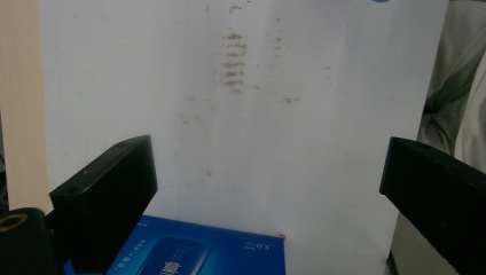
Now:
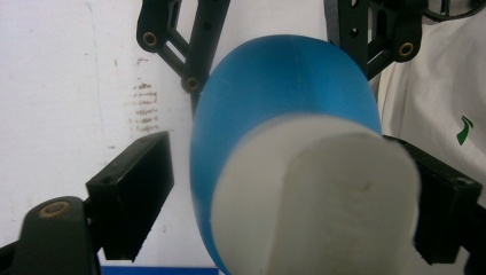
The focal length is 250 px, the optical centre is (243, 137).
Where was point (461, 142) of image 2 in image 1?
out of view
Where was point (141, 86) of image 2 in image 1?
[231, 37]
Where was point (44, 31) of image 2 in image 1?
out of view
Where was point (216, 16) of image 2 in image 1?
moved
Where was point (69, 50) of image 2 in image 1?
out of view
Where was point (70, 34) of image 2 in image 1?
out of view
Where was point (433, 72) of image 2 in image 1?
out of view
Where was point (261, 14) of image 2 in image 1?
out of view
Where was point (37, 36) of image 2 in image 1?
out of view
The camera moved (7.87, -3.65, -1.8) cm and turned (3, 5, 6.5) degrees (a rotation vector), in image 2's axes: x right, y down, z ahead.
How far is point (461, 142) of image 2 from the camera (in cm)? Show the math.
Same point in image 1: out of view, so can't triangulate
Depth by eye ≈ 29.4 cm
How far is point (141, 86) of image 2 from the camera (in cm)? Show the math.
Same point in image 1: (231, 37)
Lens distortion: small
With the camera's turn undone = (231, 37) rotated by (-3, -5, -6.5) degrees = (199, 54)
Disparity in x = 199 − 141 = 58 px
Pixels from centre = 199 − 243 = -44 px
Depth = (focal length × move right − pixels from centre × move ahead) ÷ disparity = (250 × 7.87 − (-44) × (-1.8)) ÷ 58 = (1967.5 − 79.2) ÷ 58 = 1888.3 ÷ 58 = 32.6 cm
